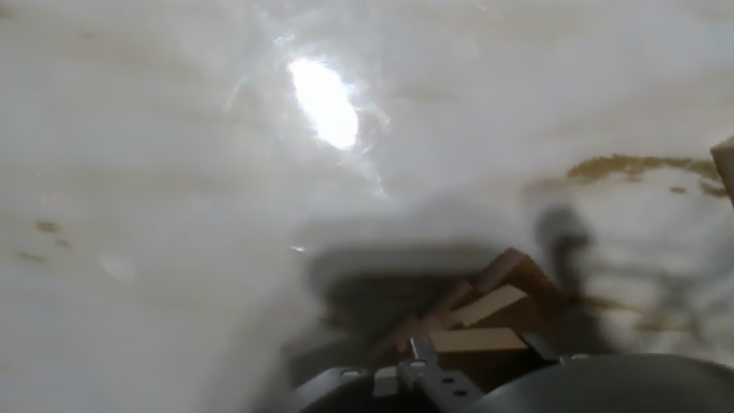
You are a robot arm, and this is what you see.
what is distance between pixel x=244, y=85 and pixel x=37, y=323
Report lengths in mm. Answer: about 153 millimetres
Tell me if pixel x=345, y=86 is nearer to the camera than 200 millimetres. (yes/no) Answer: no
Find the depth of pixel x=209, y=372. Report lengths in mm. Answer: about 307 millimetres
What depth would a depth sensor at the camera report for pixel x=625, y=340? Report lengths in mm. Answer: about 322 millimetres
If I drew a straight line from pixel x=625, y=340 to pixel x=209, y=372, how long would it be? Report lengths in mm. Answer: about 214 millimetres
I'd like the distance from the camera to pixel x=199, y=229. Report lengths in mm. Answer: about 304 millimetres
